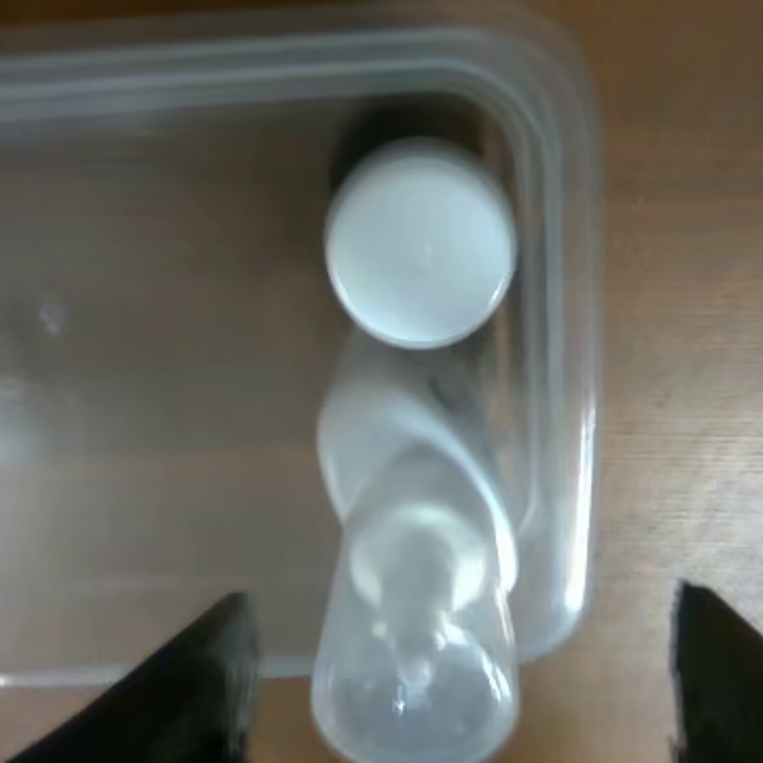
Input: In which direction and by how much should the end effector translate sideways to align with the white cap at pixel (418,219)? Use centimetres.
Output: Left by 0.3 cm.
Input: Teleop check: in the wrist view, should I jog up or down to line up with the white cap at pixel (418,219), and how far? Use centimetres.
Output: Up by 5.0 cm.
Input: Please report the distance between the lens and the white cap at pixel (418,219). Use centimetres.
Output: 10.3 cm.
